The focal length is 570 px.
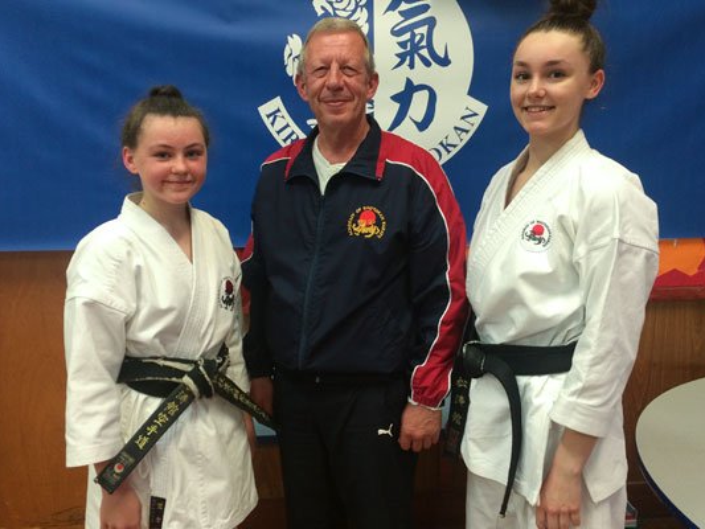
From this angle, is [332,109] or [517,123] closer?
[332,109]

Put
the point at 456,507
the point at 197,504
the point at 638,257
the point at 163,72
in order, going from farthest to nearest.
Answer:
the point at 456,507, the point at 163,72, the point at 197,504, the point at 638,257

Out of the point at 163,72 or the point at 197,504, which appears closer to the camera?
the point at 197,504

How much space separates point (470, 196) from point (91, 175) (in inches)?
57.7

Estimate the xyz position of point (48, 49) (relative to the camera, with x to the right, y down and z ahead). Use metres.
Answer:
(-1.09, -0.77, 2.05)

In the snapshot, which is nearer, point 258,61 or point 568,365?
point 568,365

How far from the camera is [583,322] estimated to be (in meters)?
1.35

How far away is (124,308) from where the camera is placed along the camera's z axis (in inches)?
54.9

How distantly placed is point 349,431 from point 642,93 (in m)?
1.73

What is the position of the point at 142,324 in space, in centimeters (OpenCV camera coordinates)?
(-53, 15, 143)

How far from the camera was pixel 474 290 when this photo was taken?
151cm

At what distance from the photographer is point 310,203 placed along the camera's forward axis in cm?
170

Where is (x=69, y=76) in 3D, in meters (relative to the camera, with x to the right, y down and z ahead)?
(-1.03, -0.68, 2.07)

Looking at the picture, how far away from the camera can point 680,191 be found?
2332mm

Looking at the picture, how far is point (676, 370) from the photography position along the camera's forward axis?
8.49ft

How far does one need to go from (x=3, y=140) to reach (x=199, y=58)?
2.55 ft

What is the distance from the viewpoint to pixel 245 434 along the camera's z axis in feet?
5.46

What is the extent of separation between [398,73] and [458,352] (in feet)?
3.65

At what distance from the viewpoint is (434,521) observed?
2.62 m

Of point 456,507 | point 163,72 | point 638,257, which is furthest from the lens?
point 456,507

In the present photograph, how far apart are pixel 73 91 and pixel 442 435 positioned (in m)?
1.99

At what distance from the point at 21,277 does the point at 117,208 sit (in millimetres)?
506

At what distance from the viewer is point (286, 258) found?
170 centimetres
